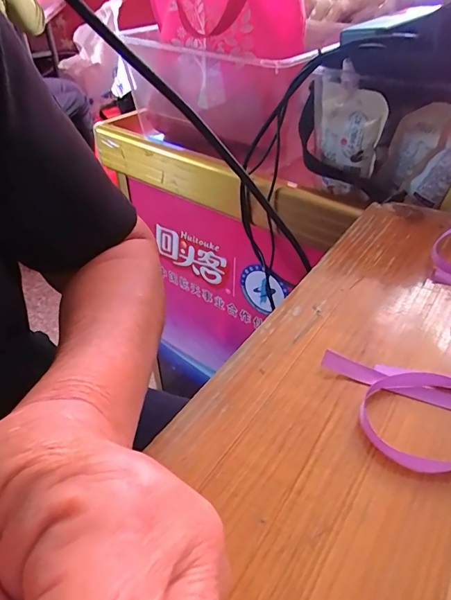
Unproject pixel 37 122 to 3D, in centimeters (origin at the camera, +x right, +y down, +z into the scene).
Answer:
(-10.3, -9.8, 22.1)

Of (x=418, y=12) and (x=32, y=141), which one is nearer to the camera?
(x=32, y=141)

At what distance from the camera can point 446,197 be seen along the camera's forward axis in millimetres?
433

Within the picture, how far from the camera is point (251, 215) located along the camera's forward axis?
0.539 meters

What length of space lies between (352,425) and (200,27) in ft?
1.736

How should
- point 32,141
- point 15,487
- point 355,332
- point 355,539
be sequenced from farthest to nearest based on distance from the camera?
point 355,332, point 32,141, point 355,539, point 15,487

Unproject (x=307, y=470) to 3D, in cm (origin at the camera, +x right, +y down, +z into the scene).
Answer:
(3.9, 8.1, 19.2)

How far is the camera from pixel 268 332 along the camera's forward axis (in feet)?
0.890

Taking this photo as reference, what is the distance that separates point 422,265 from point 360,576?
0.780ft

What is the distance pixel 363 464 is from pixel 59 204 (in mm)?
222

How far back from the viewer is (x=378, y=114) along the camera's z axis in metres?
0.426

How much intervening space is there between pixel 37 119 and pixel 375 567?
0.885ft

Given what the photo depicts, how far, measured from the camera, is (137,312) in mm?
233

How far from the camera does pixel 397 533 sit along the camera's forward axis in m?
0.171

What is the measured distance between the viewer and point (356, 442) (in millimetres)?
205

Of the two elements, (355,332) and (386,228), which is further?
(386,228)

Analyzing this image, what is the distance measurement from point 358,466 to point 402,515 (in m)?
0.026

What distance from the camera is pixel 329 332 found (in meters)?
0.266

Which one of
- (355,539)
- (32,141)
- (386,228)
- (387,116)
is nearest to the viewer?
(355,539)

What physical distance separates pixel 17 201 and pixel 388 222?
1.022 feet

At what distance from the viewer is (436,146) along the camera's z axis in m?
0.412

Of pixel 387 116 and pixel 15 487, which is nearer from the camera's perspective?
pixel 15 487

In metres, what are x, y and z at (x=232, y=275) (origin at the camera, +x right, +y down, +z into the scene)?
(0.011, -0.040, 0.653)
